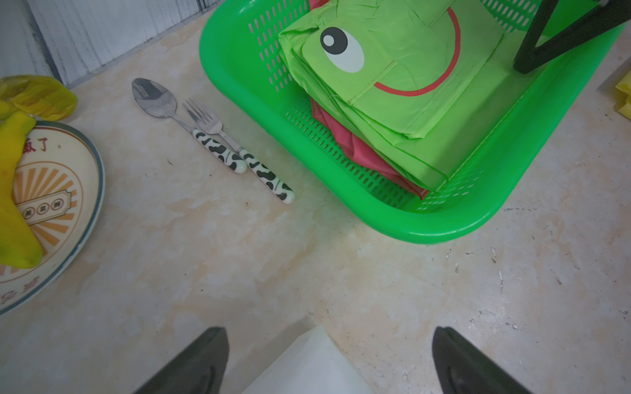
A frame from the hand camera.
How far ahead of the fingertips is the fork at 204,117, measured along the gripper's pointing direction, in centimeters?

22.0 centimeters

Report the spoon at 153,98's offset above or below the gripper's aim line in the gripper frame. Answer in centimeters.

7.9 centimeters up

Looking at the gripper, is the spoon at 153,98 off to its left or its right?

left

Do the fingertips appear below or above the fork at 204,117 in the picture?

below

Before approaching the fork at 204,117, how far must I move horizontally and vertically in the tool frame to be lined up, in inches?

5.6 inches to the left, 2.4 inches up

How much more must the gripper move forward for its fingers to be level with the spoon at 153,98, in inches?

8.9 inches

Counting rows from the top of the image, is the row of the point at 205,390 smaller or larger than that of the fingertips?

larger

